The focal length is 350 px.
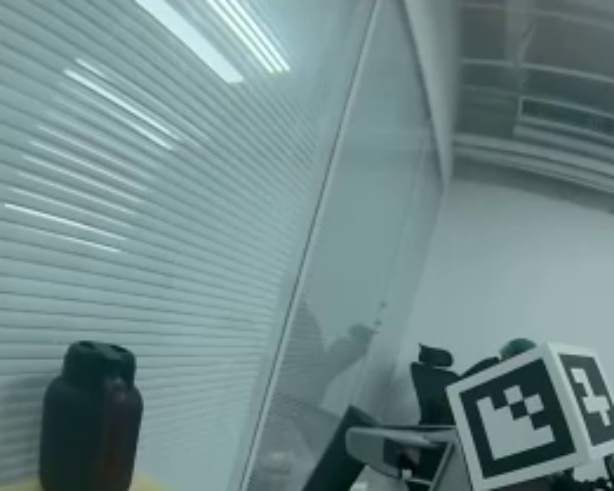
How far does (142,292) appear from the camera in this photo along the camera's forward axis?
0.58m

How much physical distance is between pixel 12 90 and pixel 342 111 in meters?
0.95

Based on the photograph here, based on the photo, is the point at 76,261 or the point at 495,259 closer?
the point at 76,261

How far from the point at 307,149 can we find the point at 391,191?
87.1 centimetres

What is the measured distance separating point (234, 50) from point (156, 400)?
0.72 meters

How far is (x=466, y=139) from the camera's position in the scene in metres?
2.93

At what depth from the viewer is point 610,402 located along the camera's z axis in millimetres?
157

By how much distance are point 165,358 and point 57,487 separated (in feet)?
1.10

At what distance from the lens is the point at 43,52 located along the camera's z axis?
0.39 m

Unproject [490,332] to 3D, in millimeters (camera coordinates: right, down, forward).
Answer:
(1538, 656, 2740)

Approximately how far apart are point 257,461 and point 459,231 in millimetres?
2681

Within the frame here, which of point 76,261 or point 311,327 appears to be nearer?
point 76,261

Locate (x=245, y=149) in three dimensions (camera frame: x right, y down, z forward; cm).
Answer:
(-12.9, -21.2, 78.6)

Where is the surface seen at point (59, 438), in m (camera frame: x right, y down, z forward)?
(-0.307, 0.220, 0.333)

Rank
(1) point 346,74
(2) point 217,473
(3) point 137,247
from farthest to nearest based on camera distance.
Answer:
(1) point 346,74
(2) point 217,473
(3) point 137,247

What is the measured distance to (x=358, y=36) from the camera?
1184mm

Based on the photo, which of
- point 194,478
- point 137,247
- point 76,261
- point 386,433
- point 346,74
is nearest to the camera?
point 386,433

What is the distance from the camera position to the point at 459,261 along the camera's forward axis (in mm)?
2989

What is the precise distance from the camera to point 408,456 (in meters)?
0.21

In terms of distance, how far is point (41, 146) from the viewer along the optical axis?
0.41 metres

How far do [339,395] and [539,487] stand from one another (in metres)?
1.65

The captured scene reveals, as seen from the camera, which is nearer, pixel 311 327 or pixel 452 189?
pixel 311 327

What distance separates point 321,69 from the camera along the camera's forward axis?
101.0 cm
